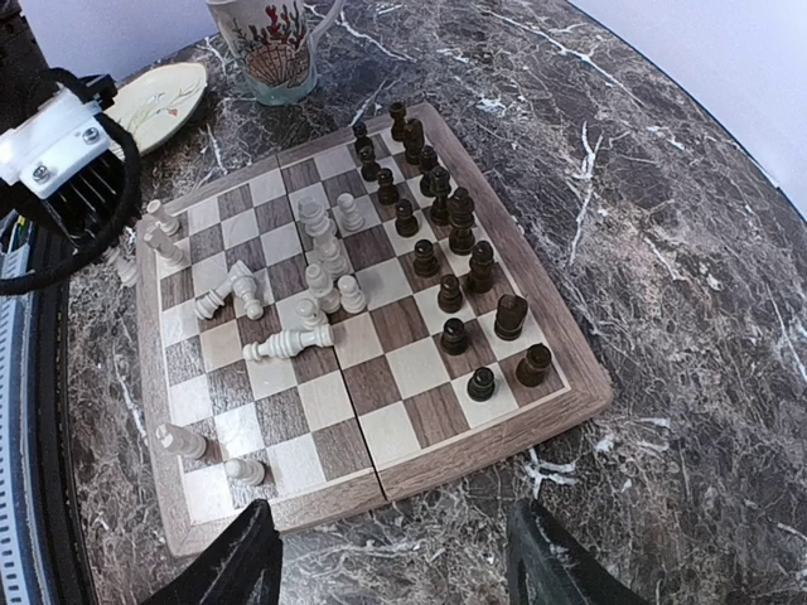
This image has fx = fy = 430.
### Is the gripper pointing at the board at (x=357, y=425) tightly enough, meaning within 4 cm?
no

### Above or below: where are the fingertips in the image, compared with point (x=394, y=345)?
below

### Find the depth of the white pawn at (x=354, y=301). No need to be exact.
27 cm

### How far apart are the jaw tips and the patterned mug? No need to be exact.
41 cm

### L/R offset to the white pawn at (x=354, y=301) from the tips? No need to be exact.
2 cm to the left

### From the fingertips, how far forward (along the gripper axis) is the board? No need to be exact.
13 cm

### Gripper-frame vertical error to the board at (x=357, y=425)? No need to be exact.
8 cm down

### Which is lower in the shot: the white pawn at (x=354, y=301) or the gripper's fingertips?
the gripper's fingertips

